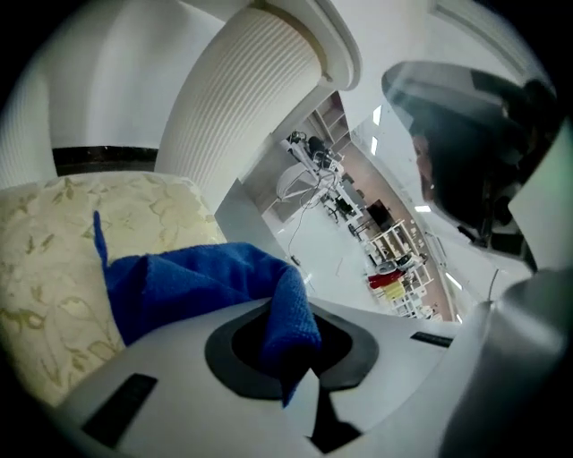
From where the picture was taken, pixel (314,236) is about 2.19 m away.
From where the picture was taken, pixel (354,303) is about 1.88 m away.
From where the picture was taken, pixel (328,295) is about 1.56 m away.
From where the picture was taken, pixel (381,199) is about 4.05 m away.
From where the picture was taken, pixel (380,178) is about 3.93 m away.
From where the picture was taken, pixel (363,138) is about 3.88 m away.
